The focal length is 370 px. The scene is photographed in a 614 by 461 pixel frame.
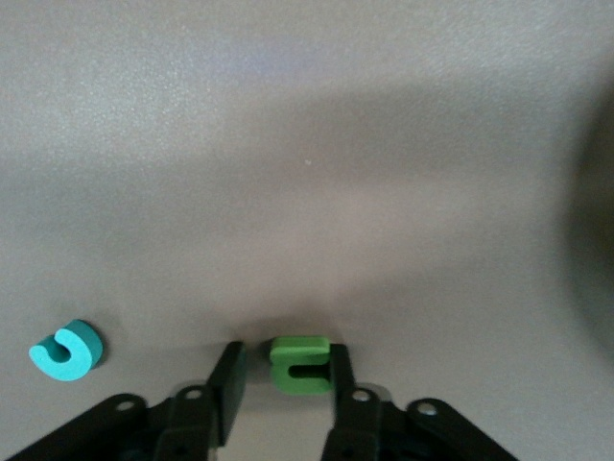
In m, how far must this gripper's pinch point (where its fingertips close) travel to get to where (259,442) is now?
0.035

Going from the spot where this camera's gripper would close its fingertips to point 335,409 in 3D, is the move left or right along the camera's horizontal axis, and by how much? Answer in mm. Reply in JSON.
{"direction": "right", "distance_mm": 19}

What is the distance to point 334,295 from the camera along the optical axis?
0.475 feet

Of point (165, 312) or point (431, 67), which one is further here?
point (165, 312)

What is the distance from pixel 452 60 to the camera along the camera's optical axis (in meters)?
0.119

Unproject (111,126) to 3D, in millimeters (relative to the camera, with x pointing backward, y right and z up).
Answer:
(-127, -68, 37)

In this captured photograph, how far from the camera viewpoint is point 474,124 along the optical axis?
124 mm

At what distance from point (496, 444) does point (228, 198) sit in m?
0.109

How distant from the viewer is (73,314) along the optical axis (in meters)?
0.150

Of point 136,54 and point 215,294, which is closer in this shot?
point 136,54

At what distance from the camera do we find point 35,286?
14.7 cm

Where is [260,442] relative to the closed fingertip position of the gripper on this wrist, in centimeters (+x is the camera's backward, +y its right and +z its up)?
(-0.4, -1.2, -3.2)

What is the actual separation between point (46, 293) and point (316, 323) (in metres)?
0.108

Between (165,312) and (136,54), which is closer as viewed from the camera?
(136,54)

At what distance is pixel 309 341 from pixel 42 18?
0.468ft

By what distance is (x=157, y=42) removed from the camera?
0.119 metres

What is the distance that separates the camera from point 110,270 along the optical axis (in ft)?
0.471

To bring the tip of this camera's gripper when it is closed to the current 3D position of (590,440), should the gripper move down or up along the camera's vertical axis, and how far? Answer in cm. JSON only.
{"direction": "down", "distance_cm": 2.9}

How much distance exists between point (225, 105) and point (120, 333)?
0.102 meters

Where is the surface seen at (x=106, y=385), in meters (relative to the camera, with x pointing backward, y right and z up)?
(-0.160, -0.088, -0.066)

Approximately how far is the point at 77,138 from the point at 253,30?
0.072 metres

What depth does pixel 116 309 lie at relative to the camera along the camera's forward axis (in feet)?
0.488

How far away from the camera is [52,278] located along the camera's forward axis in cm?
14.5

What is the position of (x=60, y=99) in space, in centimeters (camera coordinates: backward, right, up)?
(-12.5, -8.4, 4.6)
